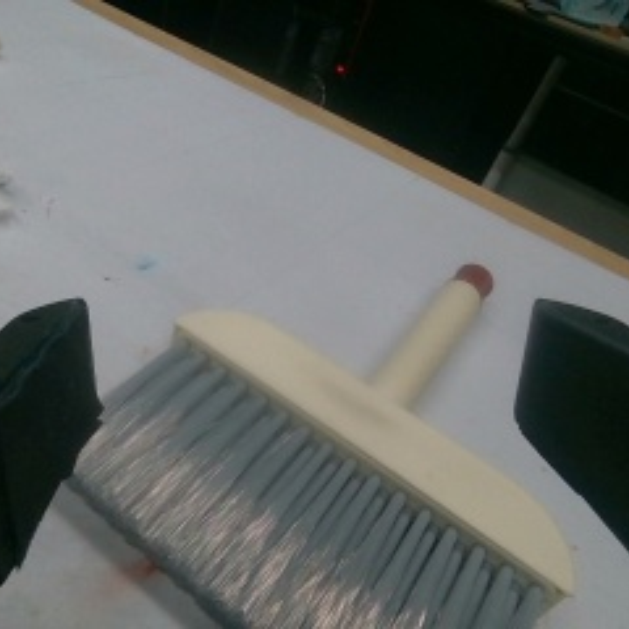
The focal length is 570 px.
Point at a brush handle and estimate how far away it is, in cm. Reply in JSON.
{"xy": [433, 334], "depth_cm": 27.7}
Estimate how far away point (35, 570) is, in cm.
16.0
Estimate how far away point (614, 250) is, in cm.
152.3
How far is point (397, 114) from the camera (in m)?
1.87
